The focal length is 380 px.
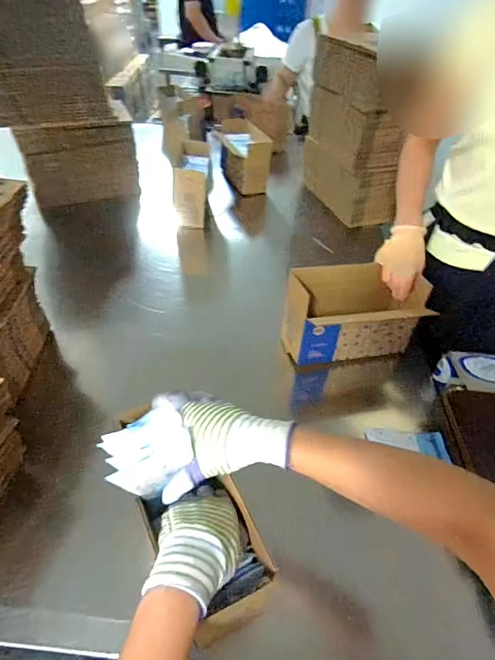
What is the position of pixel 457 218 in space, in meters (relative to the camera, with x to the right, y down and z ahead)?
(0.395, -0.208, 0.718)

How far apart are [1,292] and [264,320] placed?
70.2cm

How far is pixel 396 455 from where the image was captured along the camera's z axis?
364 mm

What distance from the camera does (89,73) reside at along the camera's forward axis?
1022 millimetres

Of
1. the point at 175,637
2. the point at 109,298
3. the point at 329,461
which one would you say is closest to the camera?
the point at 175,637

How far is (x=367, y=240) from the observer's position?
120.6cm

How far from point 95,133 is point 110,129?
1.79 inches

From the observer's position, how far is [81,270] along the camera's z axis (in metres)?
1.339

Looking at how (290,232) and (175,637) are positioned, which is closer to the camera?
(175,637)

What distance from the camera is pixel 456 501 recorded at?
1.061ft

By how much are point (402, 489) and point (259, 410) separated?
76.9 centimetres

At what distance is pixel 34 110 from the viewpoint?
40.89 inches

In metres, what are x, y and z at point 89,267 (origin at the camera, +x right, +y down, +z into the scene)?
(-0.553, -0.219, 1.341)

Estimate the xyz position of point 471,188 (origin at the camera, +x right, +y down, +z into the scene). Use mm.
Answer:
(398, -250, 679)

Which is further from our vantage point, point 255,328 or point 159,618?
point 255,328

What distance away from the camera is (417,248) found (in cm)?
73.4

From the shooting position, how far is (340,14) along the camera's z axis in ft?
5.726

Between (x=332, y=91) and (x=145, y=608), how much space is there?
4.254 ft

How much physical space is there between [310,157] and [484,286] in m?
0.831

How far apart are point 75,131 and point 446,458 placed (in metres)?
1.240

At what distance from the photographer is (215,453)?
40.1cm

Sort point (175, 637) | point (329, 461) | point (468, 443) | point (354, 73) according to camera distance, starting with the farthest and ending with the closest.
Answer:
point (354, 73) > point (468, 443) > point (329, 461) > point (175, 637)

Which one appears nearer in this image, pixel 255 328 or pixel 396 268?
pixel 396 268
